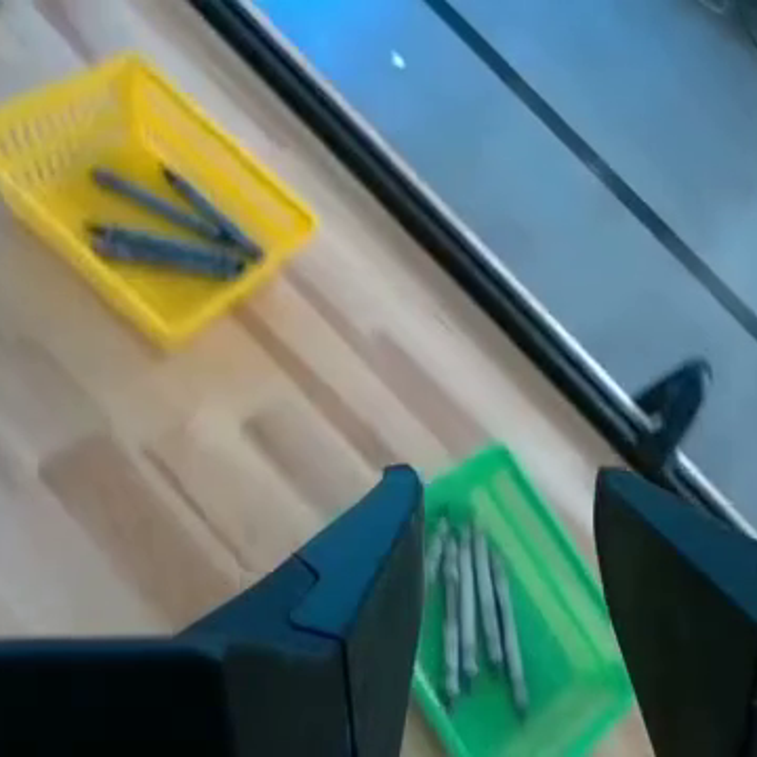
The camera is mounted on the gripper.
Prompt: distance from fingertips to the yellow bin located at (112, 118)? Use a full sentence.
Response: The yellow bin located at (112, 118) is located 40.3 cm from the end effector's fingertips.

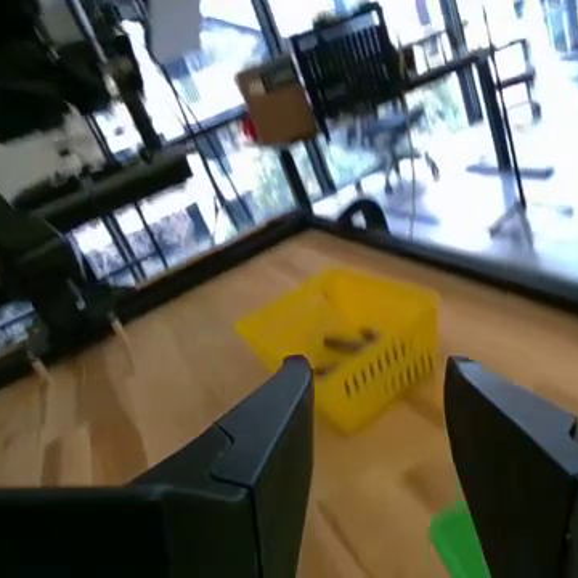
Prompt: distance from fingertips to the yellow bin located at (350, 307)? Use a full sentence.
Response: The yellow bin located at (350, 307) is located 36.7 cm from the end effector's fingertips.

